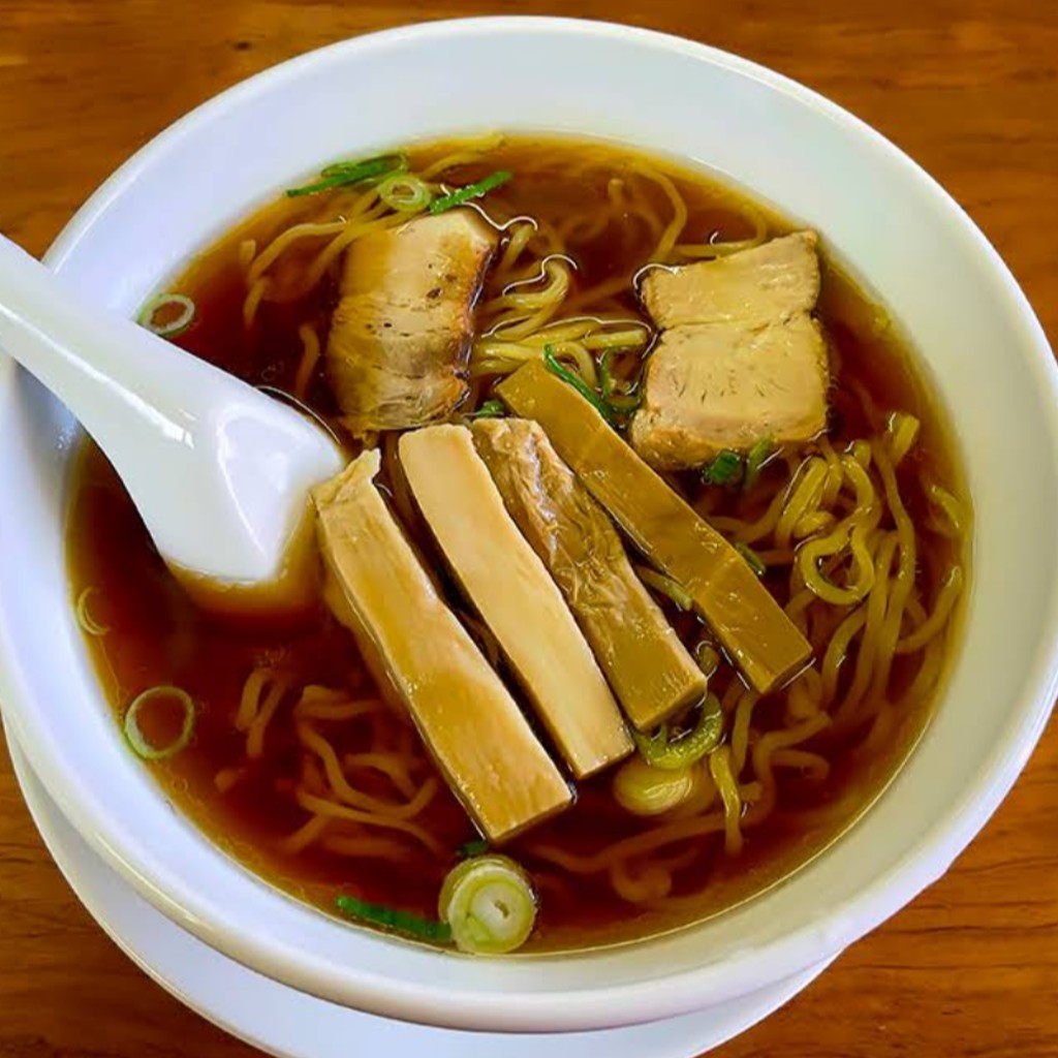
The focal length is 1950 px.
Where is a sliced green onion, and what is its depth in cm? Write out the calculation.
Pixel: (352, 174)
Opposite edges: (287, 191), (406, 159)
Apparent span = √((406 − 287)² + (191 − 159)²) = 123 px
Actual span ≈ 2.5 cm
Depth = focal length × actual span ÷ apparent span = 1950 × 2.5 ÷ 123 = 39.6 cm
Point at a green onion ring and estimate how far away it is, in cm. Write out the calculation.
Pixel: (138, 735)
Opposite edges: (138, 755), (180, 688)
Apparent span = √((180 − 138)² + (755 − 688)²) = 79 px
Actual span ≈ 1.4 cm
Depth = focal length × actual span ÷ apparent span = 1950 × 1.4 ÷ 79 = 34.6 cm
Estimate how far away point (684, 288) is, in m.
0.39
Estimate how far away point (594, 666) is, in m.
0.34
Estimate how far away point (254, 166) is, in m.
0.39
